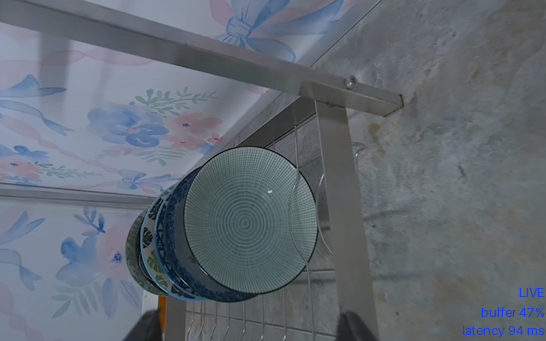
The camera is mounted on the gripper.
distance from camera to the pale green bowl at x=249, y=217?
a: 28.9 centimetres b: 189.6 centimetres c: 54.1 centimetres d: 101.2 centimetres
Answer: a
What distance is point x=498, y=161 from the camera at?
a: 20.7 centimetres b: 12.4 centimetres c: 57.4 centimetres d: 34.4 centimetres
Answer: a
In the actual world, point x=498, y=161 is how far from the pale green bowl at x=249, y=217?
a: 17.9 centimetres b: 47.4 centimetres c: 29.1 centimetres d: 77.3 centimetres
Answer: a
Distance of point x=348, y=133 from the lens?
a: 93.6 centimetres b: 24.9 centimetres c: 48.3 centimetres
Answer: b
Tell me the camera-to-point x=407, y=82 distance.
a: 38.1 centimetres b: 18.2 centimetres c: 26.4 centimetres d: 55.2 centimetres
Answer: c
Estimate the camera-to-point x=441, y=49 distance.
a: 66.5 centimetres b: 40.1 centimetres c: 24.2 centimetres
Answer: c
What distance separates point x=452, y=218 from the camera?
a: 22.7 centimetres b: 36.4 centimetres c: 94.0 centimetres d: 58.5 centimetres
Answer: a
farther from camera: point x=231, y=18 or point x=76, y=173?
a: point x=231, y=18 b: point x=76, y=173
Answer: b
